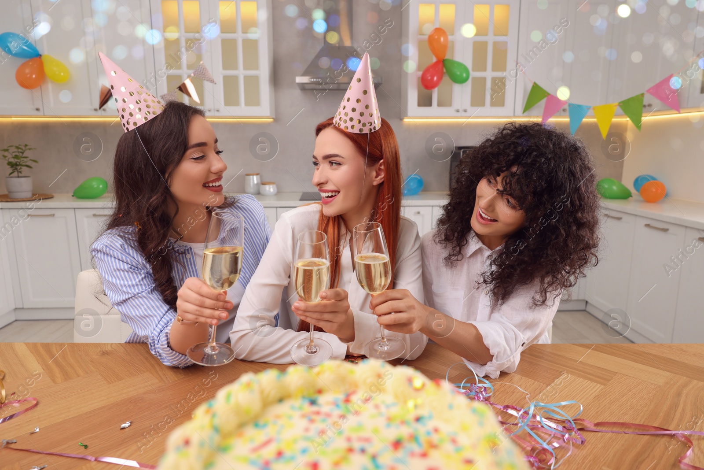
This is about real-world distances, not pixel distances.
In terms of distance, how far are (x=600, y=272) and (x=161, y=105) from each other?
3349 mm

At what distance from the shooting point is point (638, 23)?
321cm

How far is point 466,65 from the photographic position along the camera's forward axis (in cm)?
338

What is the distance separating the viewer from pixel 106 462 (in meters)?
0.68

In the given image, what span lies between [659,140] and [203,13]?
374cm

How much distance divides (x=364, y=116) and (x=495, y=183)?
425mm

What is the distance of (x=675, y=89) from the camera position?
2.92 meters

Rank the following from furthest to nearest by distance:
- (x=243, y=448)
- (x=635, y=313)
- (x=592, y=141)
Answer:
(x=592, y=141), (x=635, y=313), (x=243, y=448)

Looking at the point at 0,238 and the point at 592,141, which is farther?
the point at 592,141

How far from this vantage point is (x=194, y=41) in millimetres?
3297

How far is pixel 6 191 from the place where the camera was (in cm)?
370

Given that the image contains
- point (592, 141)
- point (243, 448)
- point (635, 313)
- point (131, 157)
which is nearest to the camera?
point (243, 448)

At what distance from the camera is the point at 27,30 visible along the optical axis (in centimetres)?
319

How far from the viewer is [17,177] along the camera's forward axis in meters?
3.32

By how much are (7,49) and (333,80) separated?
2.40 metres

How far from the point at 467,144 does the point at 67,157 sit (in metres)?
3.53

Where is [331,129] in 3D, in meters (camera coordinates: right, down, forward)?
(-0.06, -0.31, 1.26)

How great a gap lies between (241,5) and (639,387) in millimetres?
3522

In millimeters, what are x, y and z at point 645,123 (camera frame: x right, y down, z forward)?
(2467, -936, 3564)

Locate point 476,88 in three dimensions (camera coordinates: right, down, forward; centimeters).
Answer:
(102, -119, 345)

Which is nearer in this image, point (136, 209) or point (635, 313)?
point (136, 209)

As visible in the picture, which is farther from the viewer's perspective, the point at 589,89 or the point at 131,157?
the point at 589,89

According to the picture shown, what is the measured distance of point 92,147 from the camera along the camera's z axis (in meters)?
3.74
